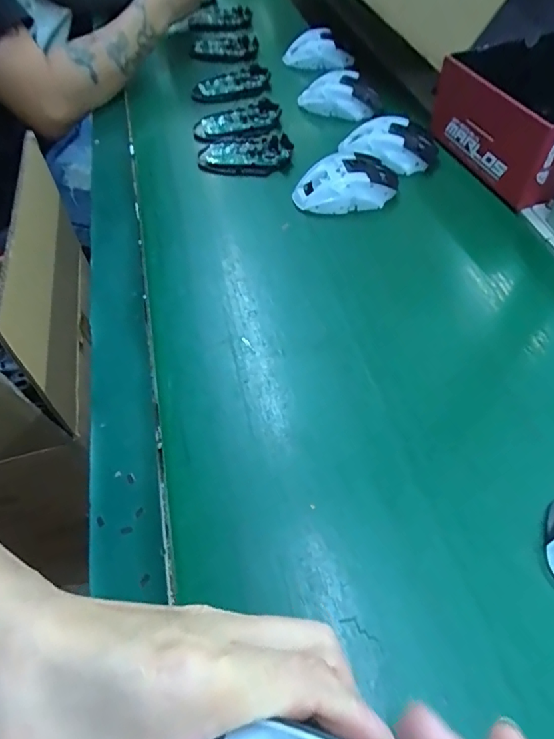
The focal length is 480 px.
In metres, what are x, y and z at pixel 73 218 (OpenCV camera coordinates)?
(-0.367, -0.273, 0.859)

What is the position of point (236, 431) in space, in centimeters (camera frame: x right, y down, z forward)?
(-3.1, 4.7, 36.6)

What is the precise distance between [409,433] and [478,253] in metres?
0.296

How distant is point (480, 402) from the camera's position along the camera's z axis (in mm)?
419

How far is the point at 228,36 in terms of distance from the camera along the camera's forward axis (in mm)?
759

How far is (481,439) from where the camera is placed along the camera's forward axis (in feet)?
1.245

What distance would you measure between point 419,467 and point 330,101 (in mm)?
511

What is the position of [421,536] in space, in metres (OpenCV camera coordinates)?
(0.095, 0.110, 0.313)

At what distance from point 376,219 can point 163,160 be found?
11.27 inches

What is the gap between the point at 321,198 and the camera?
0.510m

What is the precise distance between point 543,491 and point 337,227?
0.322 meters

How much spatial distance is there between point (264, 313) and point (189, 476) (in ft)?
0.541

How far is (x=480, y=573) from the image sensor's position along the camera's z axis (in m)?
0.301

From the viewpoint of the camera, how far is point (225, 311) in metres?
0.437

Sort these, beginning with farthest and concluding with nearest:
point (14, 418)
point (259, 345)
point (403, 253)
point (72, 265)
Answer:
1. point (72, 265)
2. point (403, 253)
3. point (14, 418)
4. point (259, 345)

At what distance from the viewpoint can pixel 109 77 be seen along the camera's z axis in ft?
2.177

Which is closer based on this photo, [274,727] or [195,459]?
[274,727]

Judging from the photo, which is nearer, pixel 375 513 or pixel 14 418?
pixel 375 513

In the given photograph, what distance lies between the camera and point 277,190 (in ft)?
1.783

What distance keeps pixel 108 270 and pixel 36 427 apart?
172 mm

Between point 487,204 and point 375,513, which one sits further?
point 487,204

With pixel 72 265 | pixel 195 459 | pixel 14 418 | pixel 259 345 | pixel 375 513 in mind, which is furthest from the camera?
pixel 72 265

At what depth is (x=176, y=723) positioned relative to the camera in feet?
0.434
